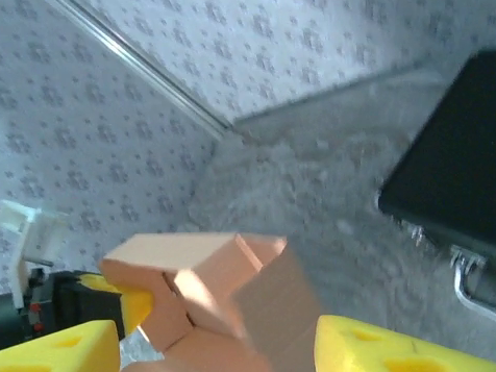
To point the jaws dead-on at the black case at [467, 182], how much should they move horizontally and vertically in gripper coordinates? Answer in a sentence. The gripper should go 223 mm right and 79 mm down.
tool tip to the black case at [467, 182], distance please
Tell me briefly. approx 344 mm
